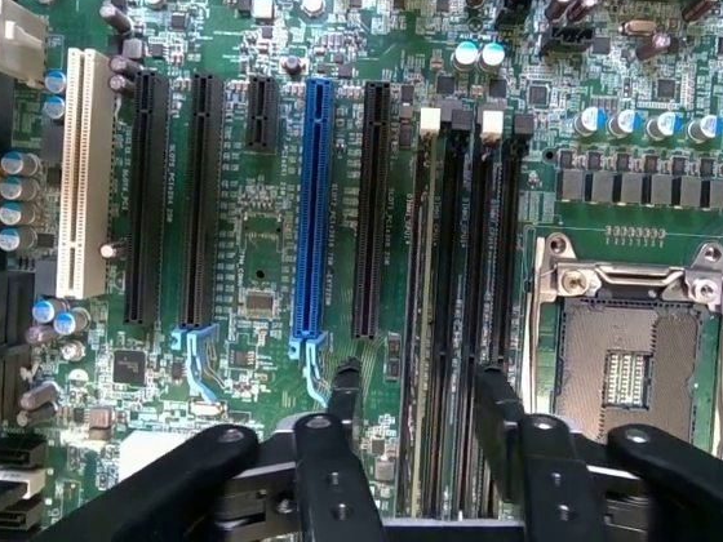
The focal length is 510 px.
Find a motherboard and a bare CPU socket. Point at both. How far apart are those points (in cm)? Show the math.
Motherboard: at (249, 349), depth ≈ 18.6 cm
Bare CPU socket: at (630, 368), depth ≈ 18.1 cm
Offset in the image plane ≈ 13.7 cm
Depth offset = 18.6 − 18.1 = 0.5 cm
Straight-line distance = √(offset in the image plane² + depth offset²) = √(13.7² + 0.5²) = 13.7 cm
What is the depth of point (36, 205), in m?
0.18
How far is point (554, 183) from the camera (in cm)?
18.2
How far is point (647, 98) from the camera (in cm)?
18.1
